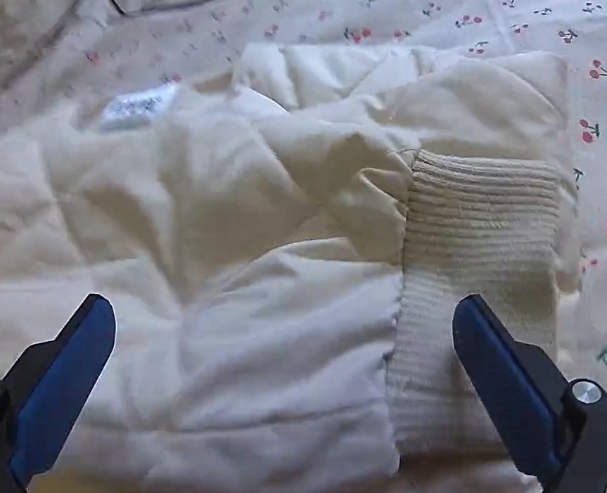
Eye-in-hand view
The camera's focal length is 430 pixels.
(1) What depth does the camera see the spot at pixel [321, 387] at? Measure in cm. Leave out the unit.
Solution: 11.9
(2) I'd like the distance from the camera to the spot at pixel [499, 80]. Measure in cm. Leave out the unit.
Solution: 14.0
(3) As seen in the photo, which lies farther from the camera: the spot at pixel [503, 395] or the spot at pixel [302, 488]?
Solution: spot at pixel [302, 488]
